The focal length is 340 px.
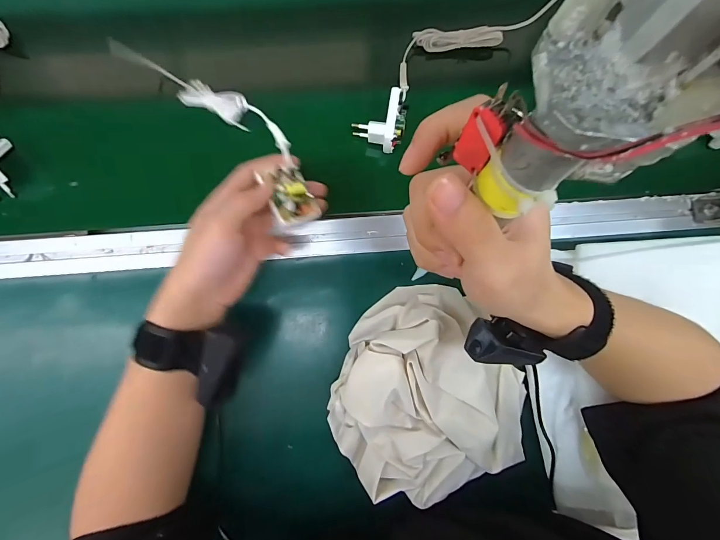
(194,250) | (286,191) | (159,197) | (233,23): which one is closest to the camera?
(194,250)

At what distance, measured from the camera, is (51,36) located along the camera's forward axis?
38.7 centimetres

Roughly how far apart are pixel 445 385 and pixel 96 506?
12.09 inches

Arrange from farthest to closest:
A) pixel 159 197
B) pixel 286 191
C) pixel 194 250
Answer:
pixel 159 197 > pixel 286 191 > pixel 194 250

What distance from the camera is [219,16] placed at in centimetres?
41.2

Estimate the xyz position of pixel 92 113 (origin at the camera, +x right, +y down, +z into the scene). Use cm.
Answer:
(-34.0, -19.8, 42.7)

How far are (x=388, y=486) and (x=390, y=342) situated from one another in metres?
0.14

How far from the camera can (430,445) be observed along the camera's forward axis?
331 mm

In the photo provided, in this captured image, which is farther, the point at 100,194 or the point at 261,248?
the point at 100,194

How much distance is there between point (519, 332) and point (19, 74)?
0.59m

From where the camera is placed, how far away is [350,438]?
338 mm

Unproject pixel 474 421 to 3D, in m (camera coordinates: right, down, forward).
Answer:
(0.115, 0.152, 0.336)

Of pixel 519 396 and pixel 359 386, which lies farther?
pixel 519 396

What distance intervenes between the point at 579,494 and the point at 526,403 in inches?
3.49

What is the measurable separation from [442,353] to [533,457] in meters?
0.16

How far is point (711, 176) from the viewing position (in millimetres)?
454

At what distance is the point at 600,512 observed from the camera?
1.042 ft

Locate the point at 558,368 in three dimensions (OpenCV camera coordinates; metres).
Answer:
(0.203, 0.101, 0.344)

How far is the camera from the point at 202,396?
0.906 feet

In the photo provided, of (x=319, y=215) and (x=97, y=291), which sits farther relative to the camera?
(x=97, y=291)

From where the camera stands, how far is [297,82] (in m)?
0.47

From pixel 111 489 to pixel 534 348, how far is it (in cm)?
34.3

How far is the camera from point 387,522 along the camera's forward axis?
332 millimetres
